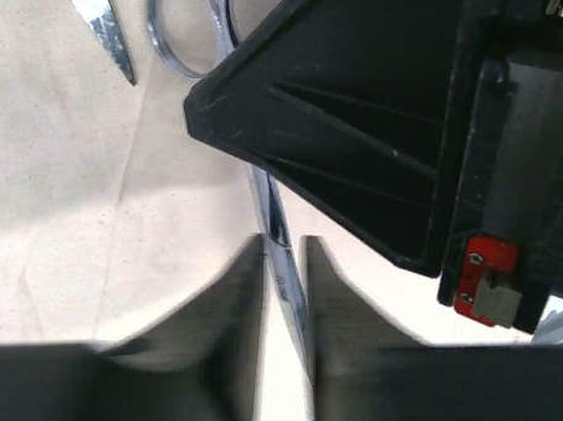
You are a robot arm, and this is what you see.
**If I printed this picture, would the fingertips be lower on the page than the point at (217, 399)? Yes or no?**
No

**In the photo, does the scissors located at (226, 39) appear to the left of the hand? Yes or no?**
Yes

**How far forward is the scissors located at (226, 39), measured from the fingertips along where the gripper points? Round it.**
4 cm

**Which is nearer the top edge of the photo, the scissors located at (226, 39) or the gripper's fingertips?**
The scissors located at (226, 39)

